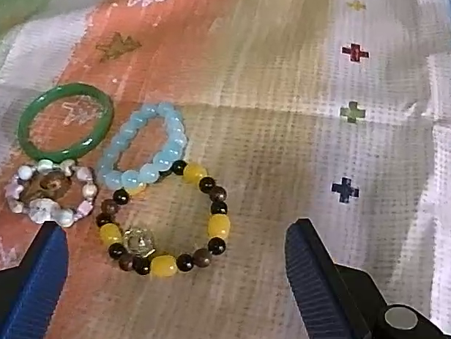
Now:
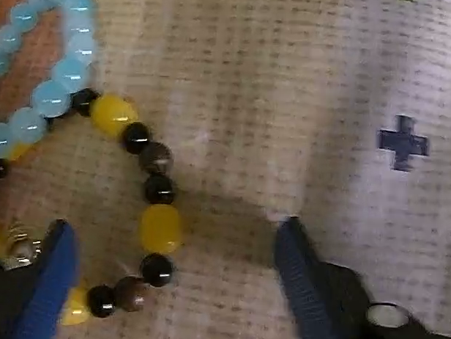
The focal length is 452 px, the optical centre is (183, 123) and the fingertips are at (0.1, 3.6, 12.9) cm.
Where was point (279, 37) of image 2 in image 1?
[283, 139]
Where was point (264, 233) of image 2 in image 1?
[272, 231]
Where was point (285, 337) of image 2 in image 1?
[283, 283]
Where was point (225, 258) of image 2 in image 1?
[251, 243]
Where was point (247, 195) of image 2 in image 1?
[263, 213]
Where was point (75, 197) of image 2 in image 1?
[170, 214]
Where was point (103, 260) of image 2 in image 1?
[185, 244]
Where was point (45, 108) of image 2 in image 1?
[160, 166]
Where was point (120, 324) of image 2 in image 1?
[193, 277]
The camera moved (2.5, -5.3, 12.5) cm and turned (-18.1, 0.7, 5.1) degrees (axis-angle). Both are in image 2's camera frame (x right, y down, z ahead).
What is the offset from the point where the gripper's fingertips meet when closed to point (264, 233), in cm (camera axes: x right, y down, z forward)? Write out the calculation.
Same point in image 1: (272, 231)
Lens distortion: small
Corrected for the turn = (272, 231) rotated by (18.1, -0.7, -5.1) degrees = (267, 78)
Disparity in y = 78 - 233 = -155 px
Pixels from centre = 78 - 123 = -45 px
Depth = (focal length · move down - pixels from centre · move ahead) / disparity = (452 · (-5.3) - (-45) · 12.5) / (-155) = (-2395.6 - (-562.5)) / (-155) = -1833.1 / (-155) = 11.8 cm
Right of the camera = (x - centre x) · depth / focal length = (264 - 183) · 11.8 / 452 = 2.1 cm
Down from the camera = (y - centre y) · depth / focal length = (233 - 123) · 11.8 / 452 = 2.9 cm
Offset = (right, down, depth) - fingertips = (2.1, 2.9, 11.8) - (0.1, 3.6, 12.9) = (2.0, -0.7, -1.1) cm
Would the fingertips close on that exact spot? maybe
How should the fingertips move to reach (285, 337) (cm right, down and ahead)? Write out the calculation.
Same point in image 1: (283, 283)
Lens distortion: significant, but it mostly cancels in the depth
Corrected for the turn = (283, 283) rotated by (18.1, -0.7, -5.1) degrees = (279, 125)
Disparity in y = 125 - 337 = -212 px
Pixels from centre = 125 - 123 = 2 px
Depth = (focal length · move down - pixels from centre · move ahead) / disparity = (452 · (-5.3) - 2 · 12.5) / (-212) = (-2395.6 - 25) / (-212) = -2420.6 / (-212) = 11.4 cm
Right of the camera ≈ 2.8 cm
Down from the camera ≈ 6.0 cm
Offset = (right, down, depth) - fingertips = (2.8, 6.0, 11.4) - (0.1, 3.6, 12.9) = (2.7, 2.4, -1.5) cm
Would the fingertips close on that exact spot? no
